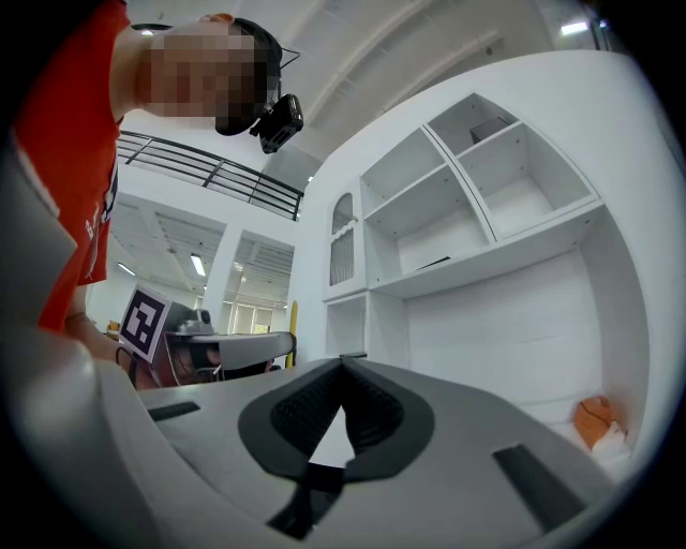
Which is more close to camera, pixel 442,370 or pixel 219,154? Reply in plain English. Weighing pixel 442,370 against pixel 219,154 for camera distance, the nearer is pixel 442,370.
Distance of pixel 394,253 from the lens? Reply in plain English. Pixel 394,253 lies at roughly 72.2 centimeters from the camera.
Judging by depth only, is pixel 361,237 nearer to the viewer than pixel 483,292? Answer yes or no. no
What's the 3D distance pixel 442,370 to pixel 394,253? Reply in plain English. As the crow flies, pixel 442,370 to pixel 394,253 is 51.2 centimeters.
